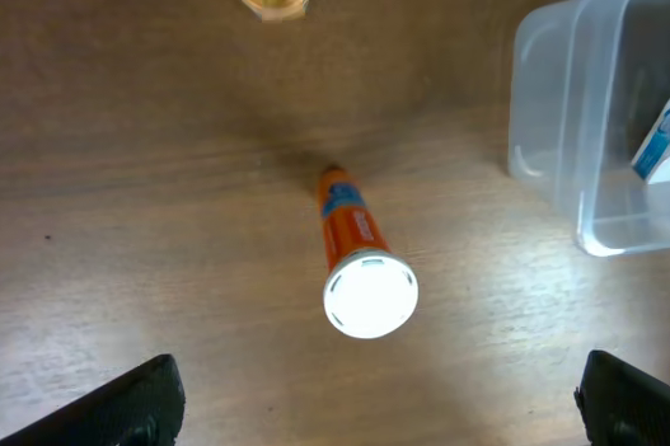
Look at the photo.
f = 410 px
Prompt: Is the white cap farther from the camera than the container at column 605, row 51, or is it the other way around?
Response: the container

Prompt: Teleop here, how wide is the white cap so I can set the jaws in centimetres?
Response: 3.3 cm

